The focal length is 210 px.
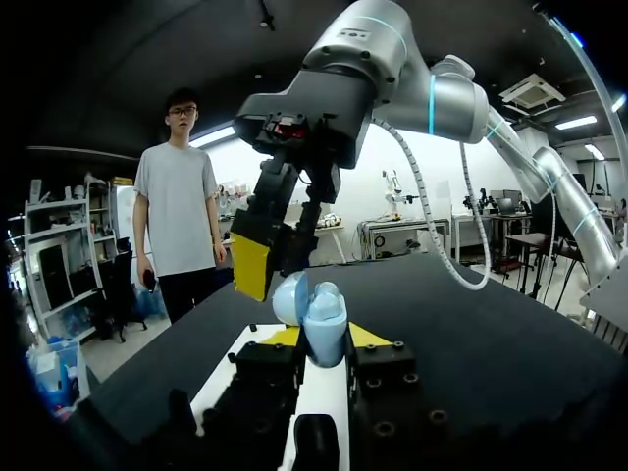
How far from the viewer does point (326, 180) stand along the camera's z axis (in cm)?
16.7

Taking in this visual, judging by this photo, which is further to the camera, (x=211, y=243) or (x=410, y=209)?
(x=410, y=209)

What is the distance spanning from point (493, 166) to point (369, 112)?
13.856 feet

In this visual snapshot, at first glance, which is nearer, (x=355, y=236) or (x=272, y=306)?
(x=272, y=306)

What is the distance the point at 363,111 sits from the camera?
0.124 meters

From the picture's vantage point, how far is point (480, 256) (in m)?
2.883

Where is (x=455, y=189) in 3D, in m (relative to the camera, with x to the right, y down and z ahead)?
(2.074, -0.932, 2.829)

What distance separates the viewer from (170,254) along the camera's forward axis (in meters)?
0.752

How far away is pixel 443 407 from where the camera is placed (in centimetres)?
12.1

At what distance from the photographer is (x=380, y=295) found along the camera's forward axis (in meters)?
0.399

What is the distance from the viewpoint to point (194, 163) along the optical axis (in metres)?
0.838

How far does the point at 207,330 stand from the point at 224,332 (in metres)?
0.040

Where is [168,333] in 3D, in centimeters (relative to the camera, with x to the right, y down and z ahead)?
(-31.1, 16.8, 28.7)

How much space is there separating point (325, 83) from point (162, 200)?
96.2cm

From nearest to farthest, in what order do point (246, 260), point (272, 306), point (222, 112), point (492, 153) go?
point (246, 260) < point (272, 306) < point (222, 112) < point (492, 153)

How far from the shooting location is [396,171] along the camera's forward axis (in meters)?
2.851

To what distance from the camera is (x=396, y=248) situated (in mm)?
2966

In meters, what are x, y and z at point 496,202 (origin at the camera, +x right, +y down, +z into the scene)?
(2.526, -0.670, 2.317)

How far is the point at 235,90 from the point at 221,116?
47.2 centimetres

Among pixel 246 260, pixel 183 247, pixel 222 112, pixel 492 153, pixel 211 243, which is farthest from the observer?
pixel 492 153

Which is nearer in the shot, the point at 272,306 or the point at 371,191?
the point at 272,306

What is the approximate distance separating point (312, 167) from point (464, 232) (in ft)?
11.989

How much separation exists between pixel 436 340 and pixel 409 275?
0.901 ft
